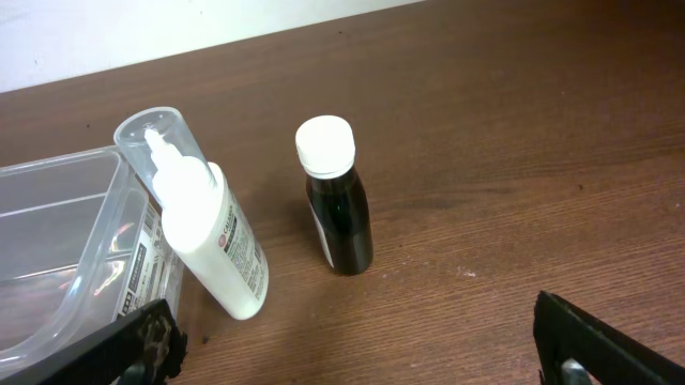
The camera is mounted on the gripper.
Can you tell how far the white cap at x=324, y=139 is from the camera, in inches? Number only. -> 7.0
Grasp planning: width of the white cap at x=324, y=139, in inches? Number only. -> 1.2
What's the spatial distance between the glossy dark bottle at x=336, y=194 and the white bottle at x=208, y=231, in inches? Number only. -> 2.7
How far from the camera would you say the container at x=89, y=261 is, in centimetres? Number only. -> 16.2
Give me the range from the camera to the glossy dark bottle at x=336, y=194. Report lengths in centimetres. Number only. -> 19.1
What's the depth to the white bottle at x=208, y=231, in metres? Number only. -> 0.168
